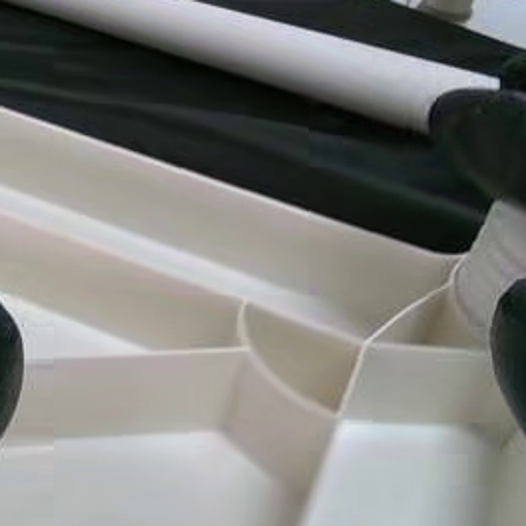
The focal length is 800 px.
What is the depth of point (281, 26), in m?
0.39
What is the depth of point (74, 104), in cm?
36.1
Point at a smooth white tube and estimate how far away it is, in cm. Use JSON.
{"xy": [373, 82], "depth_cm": 37.7}
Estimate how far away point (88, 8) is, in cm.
41.6
